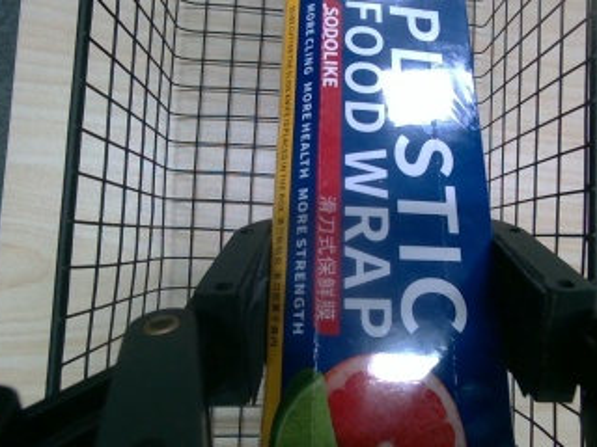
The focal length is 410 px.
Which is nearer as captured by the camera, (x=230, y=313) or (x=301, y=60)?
(x=230, y=313)

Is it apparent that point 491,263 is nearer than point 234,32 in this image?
Yes

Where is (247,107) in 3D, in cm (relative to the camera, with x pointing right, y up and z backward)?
(-2.3, 5.4, -18.9)

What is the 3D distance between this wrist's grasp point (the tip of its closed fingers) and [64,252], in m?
0.082

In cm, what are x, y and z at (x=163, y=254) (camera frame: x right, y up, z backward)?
(-5.9, -1.4, -18.6)

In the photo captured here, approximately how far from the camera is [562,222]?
0.616 feet

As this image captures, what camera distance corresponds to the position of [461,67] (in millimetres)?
89

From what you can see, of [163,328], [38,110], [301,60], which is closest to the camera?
[163,328]

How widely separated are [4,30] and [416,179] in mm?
1057

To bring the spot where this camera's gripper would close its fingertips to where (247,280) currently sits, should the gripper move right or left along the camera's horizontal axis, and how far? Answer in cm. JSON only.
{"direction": "left", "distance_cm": 3.0}

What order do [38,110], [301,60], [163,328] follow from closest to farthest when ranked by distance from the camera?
[163,328] < [301,60] < [38,110]

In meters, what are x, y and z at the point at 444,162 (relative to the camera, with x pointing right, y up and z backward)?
(0.030, 0.013, -0.081)

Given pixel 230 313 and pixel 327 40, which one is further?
pixel 327 40

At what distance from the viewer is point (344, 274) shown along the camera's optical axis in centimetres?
7.4

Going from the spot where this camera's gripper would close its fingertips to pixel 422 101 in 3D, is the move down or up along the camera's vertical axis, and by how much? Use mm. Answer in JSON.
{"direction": "up", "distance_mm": 34}

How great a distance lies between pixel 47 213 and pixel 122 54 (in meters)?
0.078

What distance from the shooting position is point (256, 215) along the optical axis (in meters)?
0.188

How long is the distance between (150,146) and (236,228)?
0.053 metres

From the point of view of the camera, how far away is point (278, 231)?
0.267 feet

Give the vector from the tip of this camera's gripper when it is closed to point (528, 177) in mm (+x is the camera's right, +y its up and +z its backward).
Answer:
(93, 30, -77)

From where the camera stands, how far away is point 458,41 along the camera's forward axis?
0.298 ft

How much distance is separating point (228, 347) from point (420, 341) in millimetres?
34

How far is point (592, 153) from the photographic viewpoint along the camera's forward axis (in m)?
0.110

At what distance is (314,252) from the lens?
2.97 inches

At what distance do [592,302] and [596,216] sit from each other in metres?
0.059

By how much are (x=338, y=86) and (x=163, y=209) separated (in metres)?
0.121

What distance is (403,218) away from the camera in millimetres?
77
